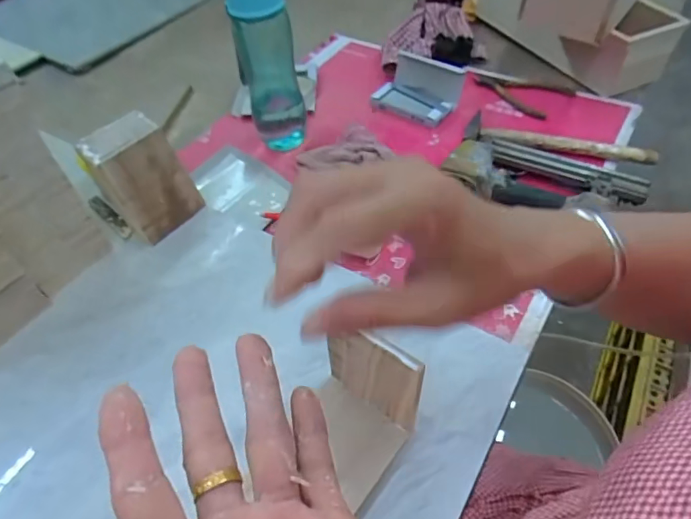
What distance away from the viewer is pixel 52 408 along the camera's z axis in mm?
442

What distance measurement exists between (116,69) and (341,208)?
87.8 cm

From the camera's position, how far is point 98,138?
21.55 inches

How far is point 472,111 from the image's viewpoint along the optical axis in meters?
0.742

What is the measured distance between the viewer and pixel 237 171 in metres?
0.685

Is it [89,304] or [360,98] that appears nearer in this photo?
[89,304]

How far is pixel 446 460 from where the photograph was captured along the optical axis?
39.9 cm

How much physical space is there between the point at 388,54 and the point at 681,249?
649 millimetres

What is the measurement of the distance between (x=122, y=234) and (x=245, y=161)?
0.651 feet

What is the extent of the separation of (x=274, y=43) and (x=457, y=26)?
1.370 ft

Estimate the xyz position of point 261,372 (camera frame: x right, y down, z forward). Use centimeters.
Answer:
(-3.7, 5.0, 21.0)

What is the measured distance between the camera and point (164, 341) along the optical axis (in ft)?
1.587

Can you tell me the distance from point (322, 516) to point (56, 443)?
34.8 centimetres

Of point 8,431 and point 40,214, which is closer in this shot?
point 8,431

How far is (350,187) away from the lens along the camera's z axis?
0.671ft

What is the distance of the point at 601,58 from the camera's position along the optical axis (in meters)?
0.694

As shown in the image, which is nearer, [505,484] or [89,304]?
[505,484]

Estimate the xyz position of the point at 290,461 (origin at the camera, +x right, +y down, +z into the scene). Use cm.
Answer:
(-2.2, 8.1, 19.2)

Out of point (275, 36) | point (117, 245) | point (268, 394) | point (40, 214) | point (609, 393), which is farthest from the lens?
point (609, 393)

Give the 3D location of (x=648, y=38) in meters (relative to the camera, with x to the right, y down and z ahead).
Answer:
(0.438, -0.320, 0.691)

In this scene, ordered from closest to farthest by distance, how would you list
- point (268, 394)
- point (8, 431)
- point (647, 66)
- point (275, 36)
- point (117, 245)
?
1. point (268, 394)
2. point (8, 431)
3. point (117, 245)
4. point (275, 36)
5. point (647, 66)

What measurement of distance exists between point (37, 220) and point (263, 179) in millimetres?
276

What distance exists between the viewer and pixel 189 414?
20.7 cm
